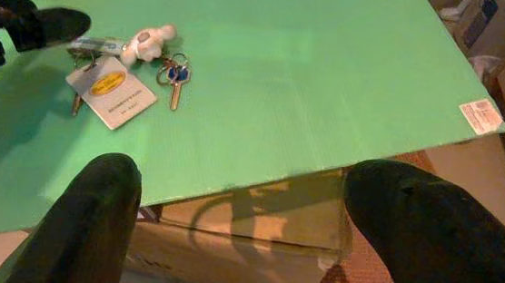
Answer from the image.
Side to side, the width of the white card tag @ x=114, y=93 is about 1.9 in.
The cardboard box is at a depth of 11.9 in.
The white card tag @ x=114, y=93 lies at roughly 13.0 in from the camera.
